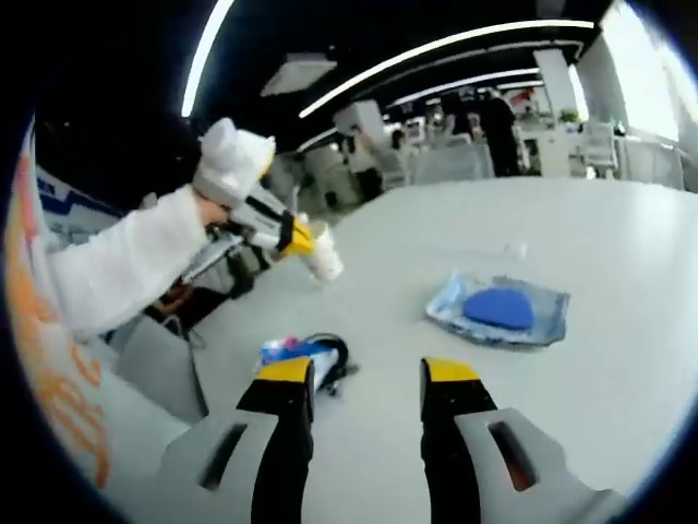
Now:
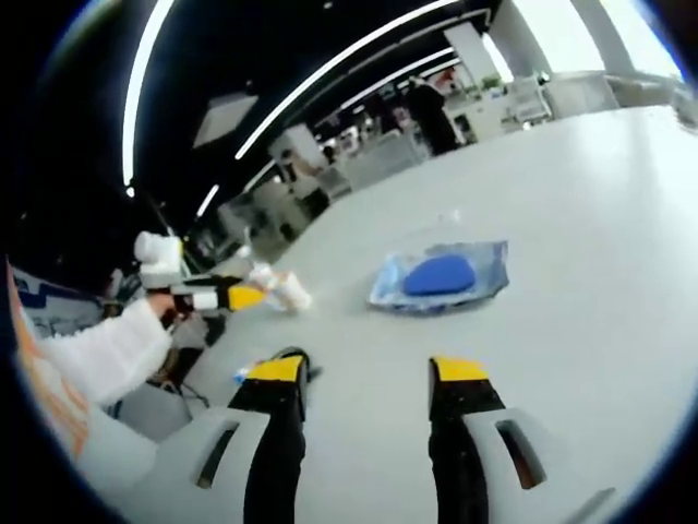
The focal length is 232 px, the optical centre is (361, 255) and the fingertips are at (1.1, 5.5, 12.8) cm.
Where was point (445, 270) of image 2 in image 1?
[506, 304]
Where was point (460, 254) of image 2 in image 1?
[522, 293]
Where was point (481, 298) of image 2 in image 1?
[536, 344]
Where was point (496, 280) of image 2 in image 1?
[555, 330]
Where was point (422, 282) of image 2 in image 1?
[482, 309]
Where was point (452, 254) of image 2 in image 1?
[514, 290]
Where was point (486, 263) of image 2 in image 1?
[547, 310]
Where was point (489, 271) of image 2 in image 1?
[548, 319]
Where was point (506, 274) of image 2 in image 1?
[564, 327]
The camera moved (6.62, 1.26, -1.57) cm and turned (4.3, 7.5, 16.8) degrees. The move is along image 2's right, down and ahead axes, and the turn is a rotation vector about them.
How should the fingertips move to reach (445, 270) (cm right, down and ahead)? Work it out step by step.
Same point in image 1: (506, 304)
Lens distortion: too large to triangulate
Depth by eye: about 31.7 cm
Right of the camera: about 12.1 cm
Down from the camera: about 2.1 cm
Offset = (right, down, depth) - fingertips = (12.1, 2.1, 31.7) - (1.1, 5.5, 12.8) = (11.0, -3.4, 18.9) cm
Between the fingers? no
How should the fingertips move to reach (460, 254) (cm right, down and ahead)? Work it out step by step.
Same point in image 1: (522, 293)
Lens distortion: too large to triangulate
Depth by eye: about 32.2 cm
Right of the camera: about 14.8 cm
Down from the camera: about -0.1 cm
Offset = (right, down, depth) - fingertips = (14.8, -0.1, 32.2) - (1.1, 5.5, 12.8) = (13.7, -5.6, 19.4) cm
Between the fingers? no
